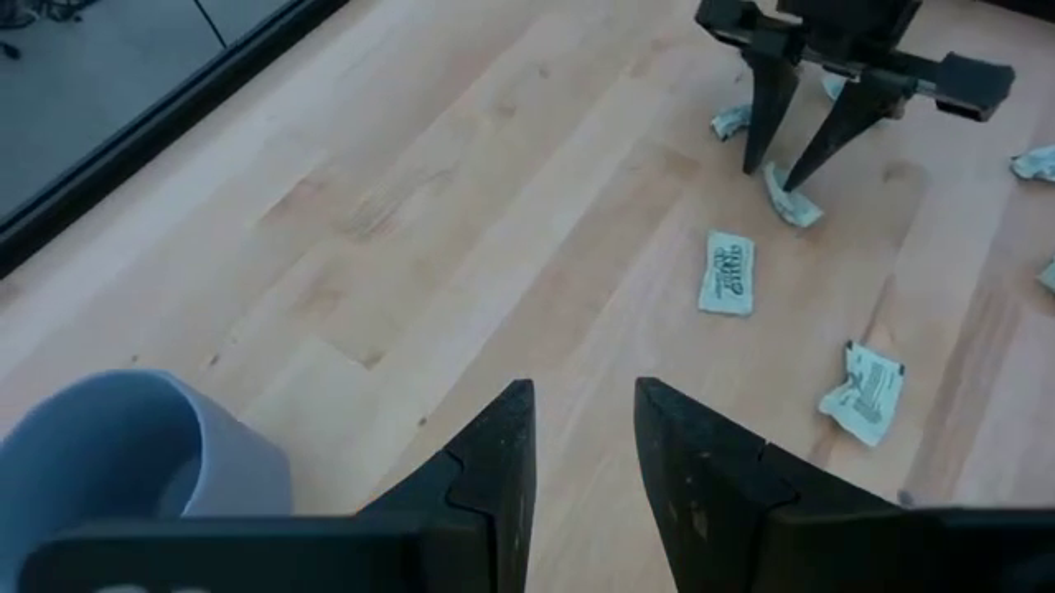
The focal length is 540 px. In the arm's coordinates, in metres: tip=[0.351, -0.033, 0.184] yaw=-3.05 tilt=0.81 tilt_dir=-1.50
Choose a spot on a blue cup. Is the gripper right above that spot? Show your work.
Blue cup: at (116, 471)
Spot straight below the gripper: (545, 501)
Offset right in the picture ≈ -0.204 m
Offset up in the picture ≈ 0.009 m
Picture right, in the arm's axes = (cos(yaw), sin(yaw)) = (cos(-3.05), sin(-3.05)) = (-0.996, -0.091)
Picture up, in the arm's axes = (-sin(yaw), cos(yaw)) = (0.091, -0.996)
Move = offset right * picture right + offset up * picture up = -0.204 * (-0.996, -0.091) + 0.009 * (0.091, -0.996) = (0.204, 0.010) m
New position = tip + move = (0.351, -0.033) + (0.204, 0.010) = (0.555, -0.023) m
Distance to move = sqrt(0.204^2 + 0.010^2) = 0.204 m
Lined up (within 0.02 m)? 0.204 >= 0.02, so no
